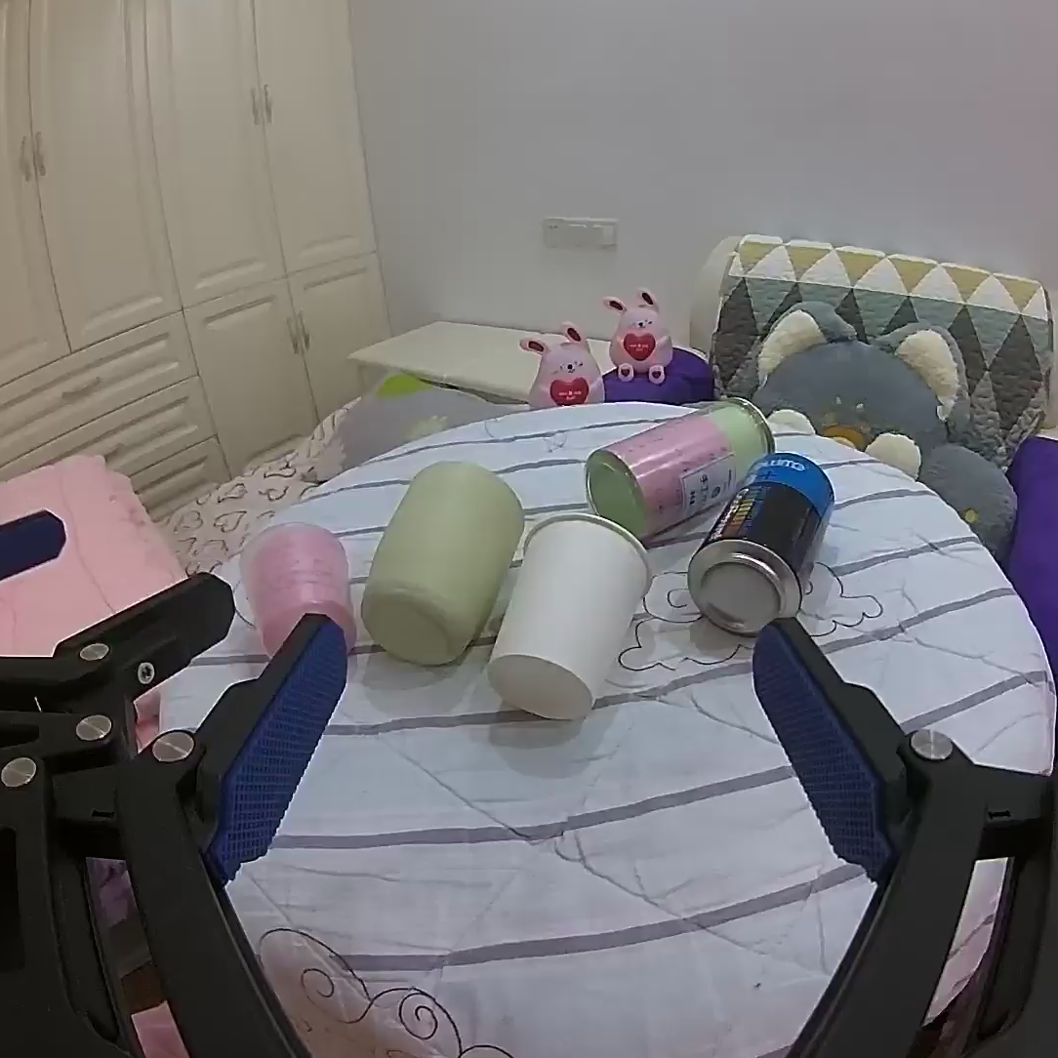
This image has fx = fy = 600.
An arrow drawn on the photo from the pink cup seen at <293, 565> to the white paper cup seen at <581, 588> points which way horizontally, left or right?
a. right b. left
Answer:
a. right
Looking at the front of a transparency of this image, is the white paper cup seen at <581, 588> on the left or right of the pink cup seen at <293, 565>?
a. left b. right
Answer:
b. right
